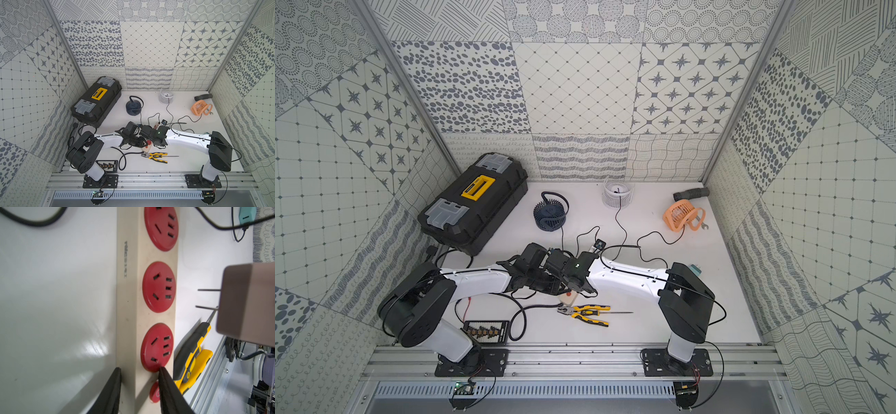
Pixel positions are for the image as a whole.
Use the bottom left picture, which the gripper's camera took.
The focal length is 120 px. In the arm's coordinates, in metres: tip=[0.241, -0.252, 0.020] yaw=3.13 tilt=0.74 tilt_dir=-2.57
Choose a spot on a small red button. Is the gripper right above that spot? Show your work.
Small red button: pixel (154, 393)
Spot straight below the gripper: (140, 373)
Error right in the picture ≈ 0.005 m
Error up in the picture ≈ -0.011 m
Picture right, in the arm's axes = (cos(yaw), sin(yaw)) = (cos(3.13), sin(3.13)) = (-1.000, 0.012)
Picture up, in the arm's axes = (-sin(yaw), cos(yaw)) = (-0.012, -1.000)
Move = error right × picture right + error up × picture up = 0.005 × (-1.000, 0.012) + (-0.011) × (-0.012, -1.000) = (-0.005, 0.011) m
Target = tip + move = (0.241, -0.252) + (-0.005, 0.011) = (0.236, -0.241) m
Length of the move = √((-0.005)² + 0.011²) = 0.012 m
Lined up (within 0.02 m)? 0.012 < 0.02, so yes
